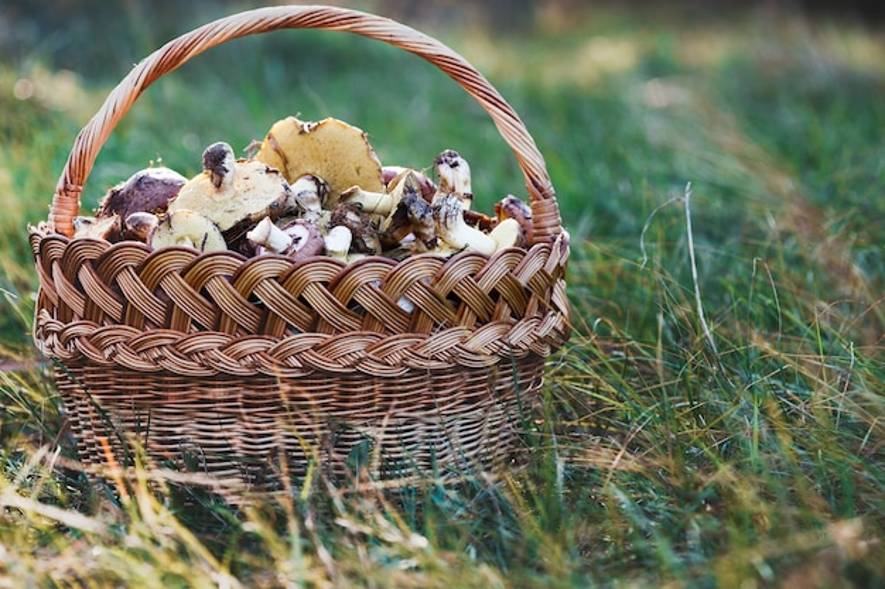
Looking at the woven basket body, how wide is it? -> Approx. 36.9 centimetres.
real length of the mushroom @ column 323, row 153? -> Approx. 9.3 centimetres.
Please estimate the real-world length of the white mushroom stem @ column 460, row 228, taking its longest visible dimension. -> Approx. 5.4 centimetres.
